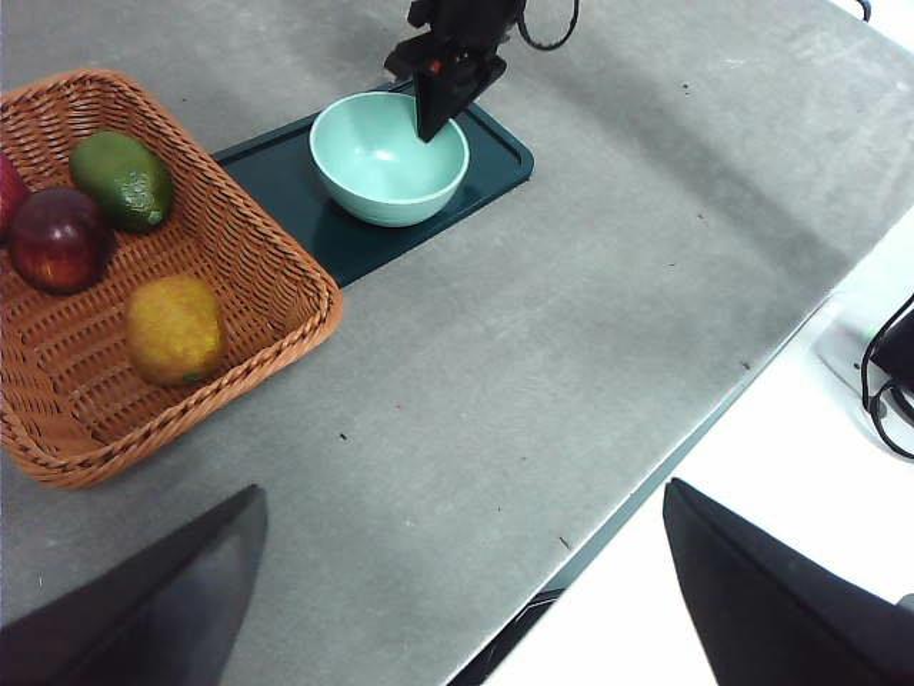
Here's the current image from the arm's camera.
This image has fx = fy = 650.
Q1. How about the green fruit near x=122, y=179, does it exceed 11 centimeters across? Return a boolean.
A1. False

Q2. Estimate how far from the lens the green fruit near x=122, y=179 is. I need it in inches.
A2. Roughly 17.1 inches from the viewpoint.

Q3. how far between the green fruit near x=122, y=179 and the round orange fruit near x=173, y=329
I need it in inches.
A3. Approximately 4.9 inches.

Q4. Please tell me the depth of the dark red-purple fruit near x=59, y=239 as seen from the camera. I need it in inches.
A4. About 15.7 inches.

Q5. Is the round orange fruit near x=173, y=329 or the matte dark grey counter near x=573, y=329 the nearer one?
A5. The round orange fruit.

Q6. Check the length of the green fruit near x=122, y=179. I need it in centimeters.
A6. 7.3 centimeters end to end.

